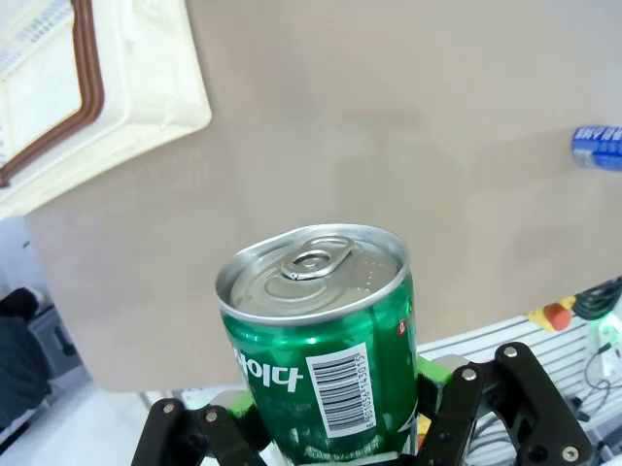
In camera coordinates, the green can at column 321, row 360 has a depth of 3.4 in.
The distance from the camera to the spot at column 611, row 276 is 14.5 in.
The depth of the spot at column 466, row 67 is 13.1 in.
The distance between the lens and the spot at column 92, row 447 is 38.1 in.
